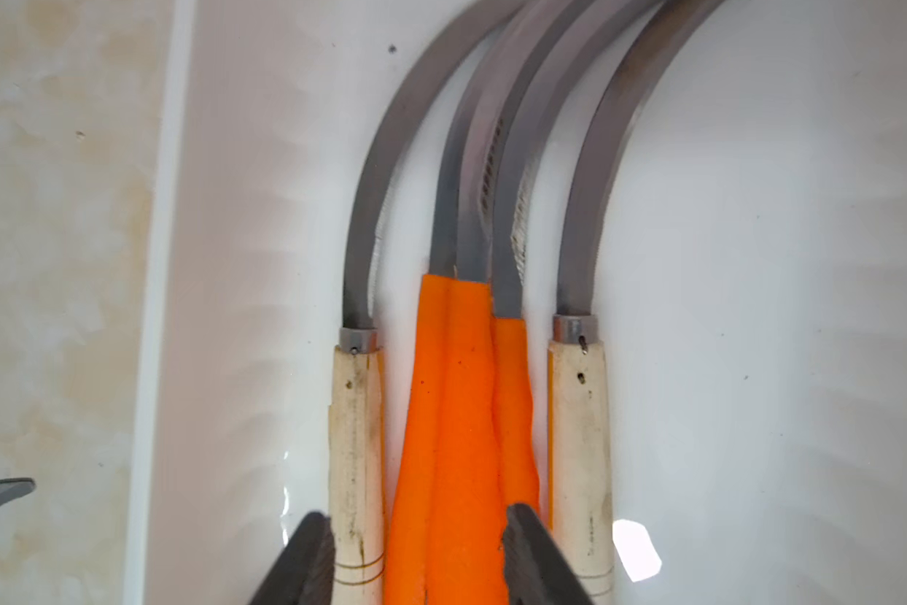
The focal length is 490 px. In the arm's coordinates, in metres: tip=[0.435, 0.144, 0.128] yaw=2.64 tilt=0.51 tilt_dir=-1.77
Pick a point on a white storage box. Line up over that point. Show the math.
White storage box: pixel (168, 218)
Where the gripper would land: (464, 412)
Offset right in the picture ≈ -0.091 m
Offset up in the picture ≈ 0.065 m
Picture right, in the arm's axes = (cos(yaw), sin(yaw)) = (cos(2.64), sin(2.64)) = (-0.877, 0.481)
Picture up, in the arm's axes = (-sin(yaw), cos(yaw)) = (-0.481, -0.877)
Move = offset right × picture right + offset up × picture up = -0.091 × (-0.877, 0.481) + 0.065 × (-0.481, -0.877) = (0.049, -0.101) m
Target = tip + move = (0.435, 0.144) + (0.049, -0.101) = (0.484, 0.043) m
Length of the move = √(0.049² + (-0.101)²) = 0.112 m
Lined up to begin with (within 0.02 m)? 0.112 ≥ 0.02, so no
